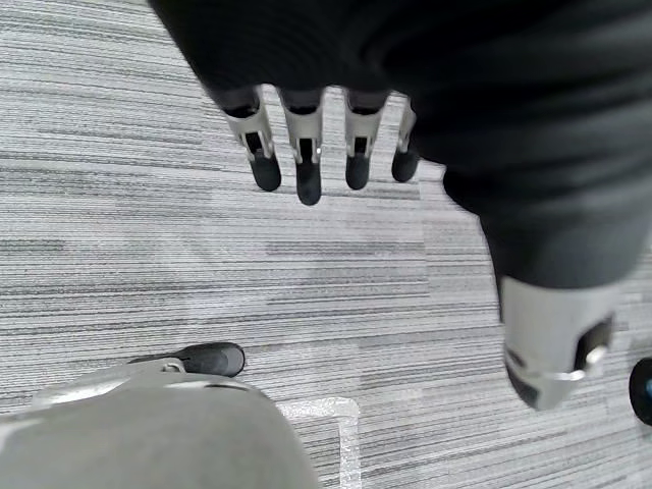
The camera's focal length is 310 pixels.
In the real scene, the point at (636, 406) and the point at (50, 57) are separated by 1421 mm, point to point.
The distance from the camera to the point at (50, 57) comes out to 527 mm.
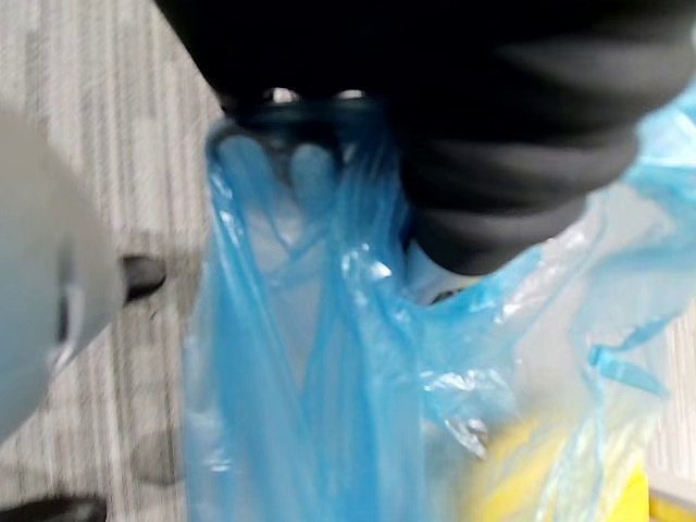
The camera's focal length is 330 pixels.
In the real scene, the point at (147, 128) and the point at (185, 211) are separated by 138 mm, point to point.
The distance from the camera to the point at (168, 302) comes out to 532 mm.
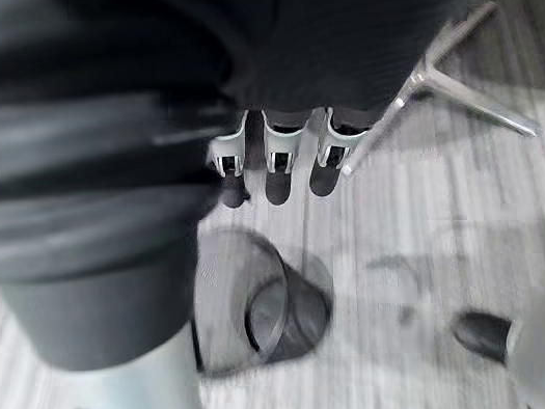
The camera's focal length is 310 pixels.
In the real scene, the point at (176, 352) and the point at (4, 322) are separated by 1411 mm, point to point.
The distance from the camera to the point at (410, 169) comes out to 621 mm.
